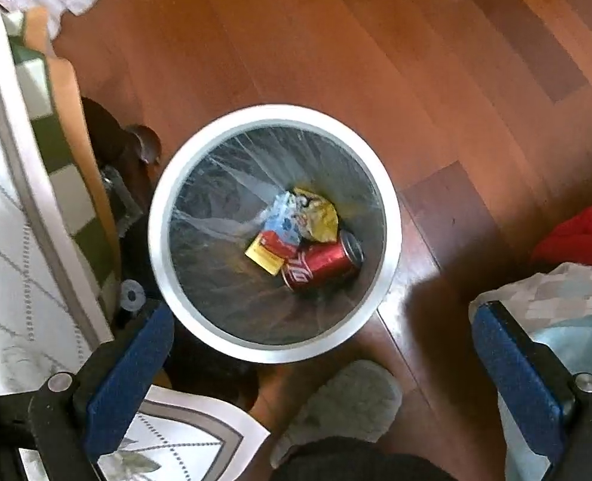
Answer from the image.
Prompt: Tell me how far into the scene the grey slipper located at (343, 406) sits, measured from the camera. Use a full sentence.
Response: Relative to the camera, the grey slipper located at (343, 406) sits at a depth of 50.8 cm.

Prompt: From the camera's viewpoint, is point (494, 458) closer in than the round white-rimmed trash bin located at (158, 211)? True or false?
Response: false

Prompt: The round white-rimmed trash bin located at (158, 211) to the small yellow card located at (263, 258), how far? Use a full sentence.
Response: The Euclidean distance from the round white-rimmed trash bin located at (158, 211) to the small yellow card located at (263, 258) measures 21.9 cm.

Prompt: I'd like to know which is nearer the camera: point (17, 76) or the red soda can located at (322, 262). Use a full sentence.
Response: Comparing point (17, 76) with the red soda can located at (322, 262), the nearer to the camera is point (17, 76).

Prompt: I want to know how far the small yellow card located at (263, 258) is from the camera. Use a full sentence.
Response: The small yellow card located at (263, 258) has a depth from the camera of 55.8 cm.

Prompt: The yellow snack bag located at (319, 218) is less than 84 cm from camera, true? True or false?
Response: true

